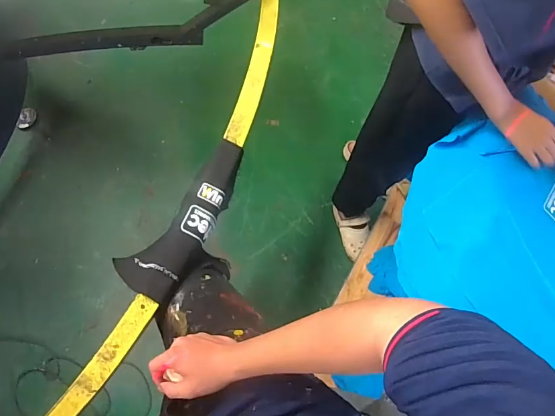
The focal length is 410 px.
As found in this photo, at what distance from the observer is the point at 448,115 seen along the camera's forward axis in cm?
69.0

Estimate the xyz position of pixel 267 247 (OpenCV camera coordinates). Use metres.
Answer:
(-0.034, 0.137, 1.406)

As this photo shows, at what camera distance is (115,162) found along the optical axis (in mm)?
1417

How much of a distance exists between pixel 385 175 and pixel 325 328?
630 mm

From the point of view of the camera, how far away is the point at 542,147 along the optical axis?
1.851 feet

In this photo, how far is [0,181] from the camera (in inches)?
51.12

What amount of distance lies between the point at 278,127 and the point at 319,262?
0.548 meters

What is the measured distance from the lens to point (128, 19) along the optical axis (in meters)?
1.730

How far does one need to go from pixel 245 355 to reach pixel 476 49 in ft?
1.705

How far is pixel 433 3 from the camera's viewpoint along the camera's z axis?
0.449m

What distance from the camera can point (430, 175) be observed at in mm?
673

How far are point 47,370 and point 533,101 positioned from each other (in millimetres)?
1529

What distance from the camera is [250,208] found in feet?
4.696

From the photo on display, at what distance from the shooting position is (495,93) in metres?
0.548

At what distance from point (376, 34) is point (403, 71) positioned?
1308 mm

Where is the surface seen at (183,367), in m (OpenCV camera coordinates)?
(-0.124, 0.212, 0.506)

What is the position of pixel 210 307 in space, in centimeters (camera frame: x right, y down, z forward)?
(-10.6, 15.6, 63.0)
